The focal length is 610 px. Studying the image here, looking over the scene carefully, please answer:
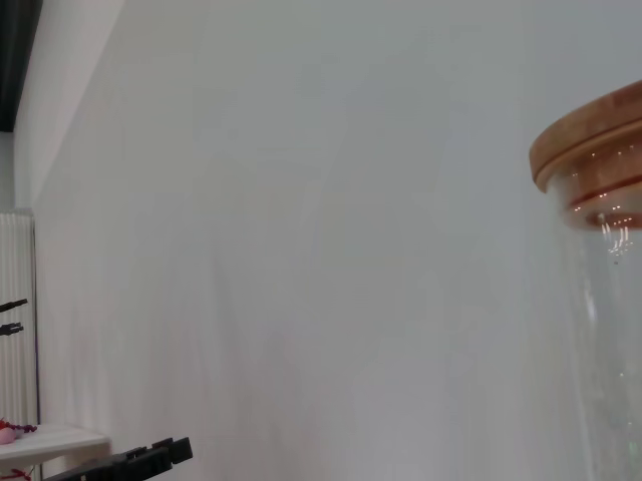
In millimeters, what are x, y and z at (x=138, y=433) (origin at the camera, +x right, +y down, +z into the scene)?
(-457, 463, 1481)

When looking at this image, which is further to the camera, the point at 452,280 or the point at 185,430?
the point at 185,430

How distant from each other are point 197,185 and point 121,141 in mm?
565

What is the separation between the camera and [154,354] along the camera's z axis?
4.548 ft

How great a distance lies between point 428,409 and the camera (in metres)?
0.630

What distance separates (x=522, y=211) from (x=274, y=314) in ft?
1.537

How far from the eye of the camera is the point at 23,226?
3322 mm

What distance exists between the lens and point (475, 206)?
58.1 cm

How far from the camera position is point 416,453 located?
0.644m

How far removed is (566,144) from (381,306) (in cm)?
47.1

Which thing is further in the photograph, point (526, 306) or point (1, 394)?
point (1, 394)

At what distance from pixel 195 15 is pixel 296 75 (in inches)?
17.14

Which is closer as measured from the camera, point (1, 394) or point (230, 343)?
point (230, 343)

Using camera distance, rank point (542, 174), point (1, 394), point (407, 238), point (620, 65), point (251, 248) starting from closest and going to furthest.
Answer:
point (542, 174) < point (620, 65) < point (407, 238) < point (251, 248) < point (1, 394)

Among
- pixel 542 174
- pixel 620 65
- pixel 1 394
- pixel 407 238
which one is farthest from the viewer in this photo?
pixel 1 394

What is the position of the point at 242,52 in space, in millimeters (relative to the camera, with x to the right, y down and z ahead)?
(-141, -312, 1002)

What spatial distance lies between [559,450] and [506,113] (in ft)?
0.962

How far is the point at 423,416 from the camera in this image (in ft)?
2.087

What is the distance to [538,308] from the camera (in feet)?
1.715

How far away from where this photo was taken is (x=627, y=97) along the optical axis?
0.219 metres

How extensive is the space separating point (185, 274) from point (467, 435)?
2.546 feet

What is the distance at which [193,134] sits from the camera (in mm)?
1189

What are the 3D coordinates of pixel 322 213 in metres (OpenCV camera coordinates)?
(-0.007, -0.037, 0.799)
